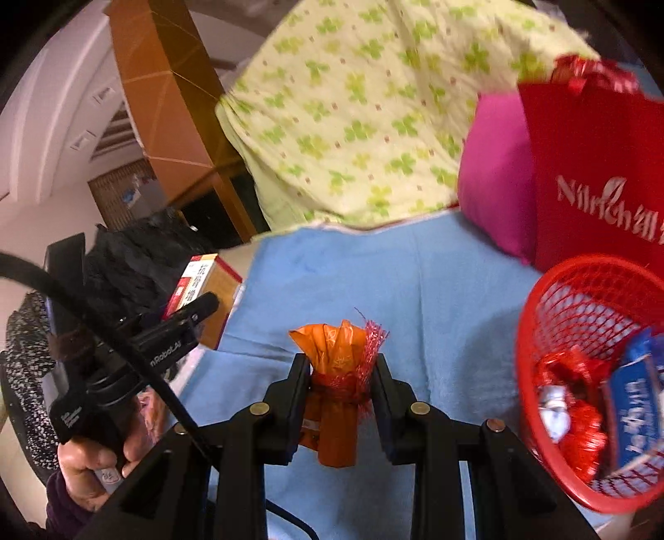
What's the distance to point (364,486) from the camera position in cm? 22.3
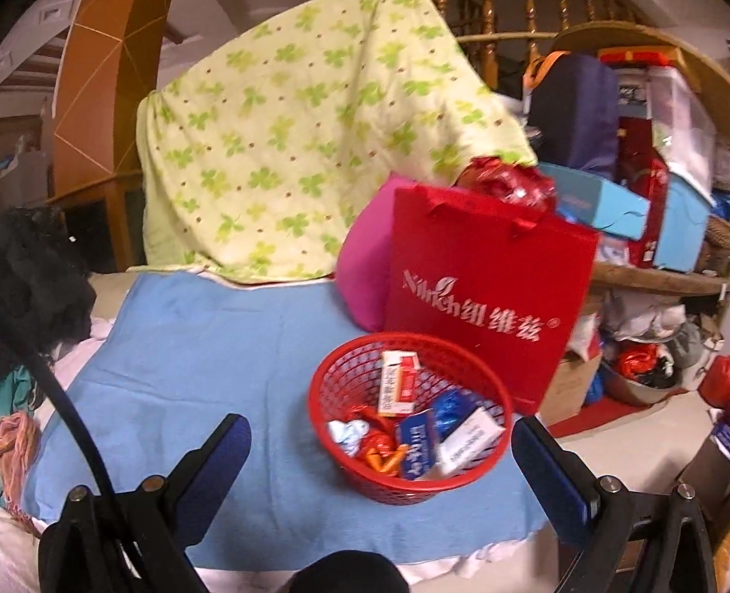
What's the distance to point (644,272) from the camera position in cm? 60.1
